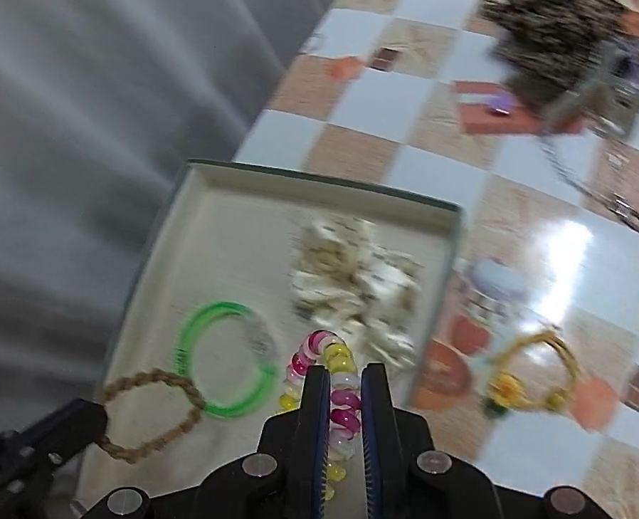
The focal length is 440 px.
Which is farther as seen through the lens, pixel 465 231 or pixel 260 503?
pixel 465 231

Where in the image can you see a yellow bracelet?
(531,374)

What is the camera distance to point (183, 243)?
342 mm

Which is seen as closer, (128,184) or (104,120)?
(104,120)

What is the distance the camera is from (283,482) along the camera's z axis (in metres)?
0.071

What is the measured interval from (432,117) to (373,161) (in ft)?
0.186

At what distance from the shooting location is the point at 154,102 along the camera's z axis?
526 mm

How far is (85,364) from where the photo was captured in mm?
621

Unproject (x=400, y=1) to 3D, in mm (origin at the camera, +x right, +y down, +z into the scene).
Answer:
(73, -241, 354)

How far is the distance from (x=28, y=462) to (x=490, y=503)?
173mm

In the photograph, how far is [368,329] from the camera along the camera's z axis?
0.780ft

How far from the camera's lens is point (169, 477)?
281 mm

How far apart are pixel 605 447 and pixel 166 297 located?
328mm

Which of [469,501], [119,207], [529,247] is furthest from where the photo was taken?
[119,207]

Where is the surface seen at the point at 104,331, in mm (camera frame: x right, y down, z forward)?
(-317, 103, 583)

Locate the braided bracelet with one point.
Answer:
(154, 416)

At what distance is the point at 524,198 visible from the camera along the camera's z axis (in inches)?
10.41

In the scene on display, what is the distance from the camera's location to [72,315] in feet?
1.692

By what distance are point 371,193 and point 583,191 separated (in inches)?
5.66
